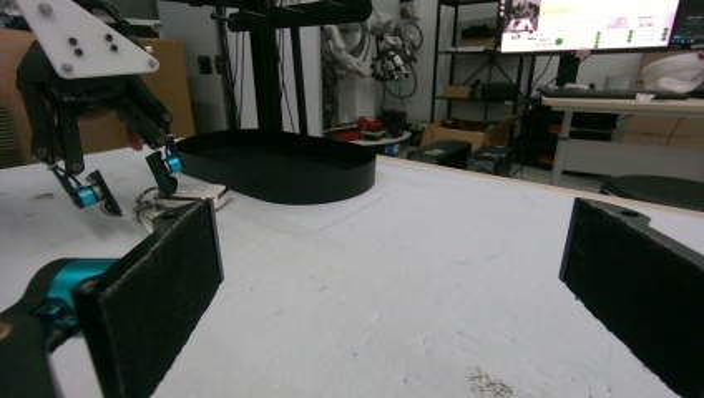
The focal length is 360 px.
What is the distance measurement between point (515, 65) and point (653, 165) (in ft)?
5.138

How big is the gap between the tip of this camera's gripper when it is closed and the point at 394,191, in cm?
27.6

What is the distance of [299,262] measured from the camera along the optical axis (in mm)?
255

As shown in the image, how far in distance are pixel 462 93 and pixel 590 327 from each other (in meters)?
2.819

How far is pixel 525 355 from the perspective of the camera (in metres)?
0.172

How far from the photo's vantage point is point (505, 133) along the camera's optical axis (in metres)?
2.504

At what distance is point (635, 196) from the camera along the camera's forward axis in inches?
34.28

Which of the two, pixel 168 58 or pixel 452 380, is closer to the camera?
pixel 452 380

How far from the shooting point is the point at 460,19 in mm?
2878

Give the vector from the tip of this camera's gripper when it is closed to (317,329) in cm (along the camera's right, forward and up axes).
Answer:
(-2.7, 7.9, -6.3)

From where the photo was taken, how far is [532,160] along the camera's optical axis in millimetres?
2544

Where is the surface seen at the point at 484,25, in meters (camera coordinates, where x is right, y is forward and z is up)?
(1.001, 2.709, 1.307)

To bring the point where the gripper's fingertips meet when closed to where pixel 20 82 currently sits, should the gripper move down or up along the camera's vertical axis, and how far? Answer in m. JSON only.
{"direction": "up", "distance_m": 0.090}

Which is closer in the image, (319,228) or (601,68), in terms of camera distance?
(319,228)

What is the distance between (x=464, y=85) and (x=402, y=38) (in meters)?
0.618

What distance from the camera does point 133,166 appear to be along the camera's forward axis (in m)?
0.491

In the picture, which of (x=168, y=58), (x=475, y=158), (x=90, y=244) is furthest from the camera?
(x=475, y=158)

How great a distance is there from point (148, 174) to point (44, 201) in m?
0.108

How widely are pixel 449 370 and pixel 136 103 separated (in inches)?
12.42

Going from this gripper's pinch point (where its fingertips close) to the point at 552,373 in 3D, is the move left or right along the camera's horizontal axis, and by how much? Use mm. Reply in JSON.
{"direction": "right", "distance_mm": 82}

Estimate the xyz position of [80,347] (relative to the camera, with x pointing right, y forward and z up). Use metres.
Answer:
(-0.136, 0.180, -0.075)

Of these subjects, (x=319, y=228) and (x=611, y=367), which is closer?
(x=611, y=367)

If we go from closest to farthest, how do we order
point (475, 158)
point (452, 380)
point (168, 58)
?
1. point (452, 380)
2. point (168, 58)
3. point (475, 158)

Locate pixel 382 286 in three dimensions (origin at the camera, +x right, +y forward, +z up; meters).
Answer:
(0.020, 0.227, -0.055)

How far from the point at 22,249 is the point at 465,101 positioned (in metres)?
3.039

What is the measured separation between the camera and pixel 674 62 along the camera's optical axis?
1284 millimetres

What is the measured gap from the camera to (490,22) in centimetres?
278.2
